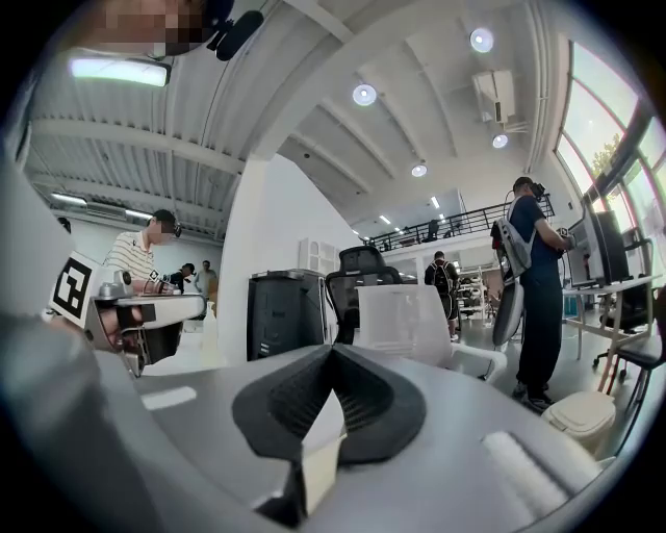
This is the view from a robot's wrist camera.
range to the surface at (x=459, y=245) ... 14 ft
foreground pick, the surface at (x=343, y=165) vs the surface at (x=314, y=125) ... the surface at (x=314, y=125)
the surface at (x=364, y=161) vs the surface at (x=279, y=216) nearer ... the surface at (x=279, y=216)
the surface at (x=471, y=310) depth estimate ... 14 ft
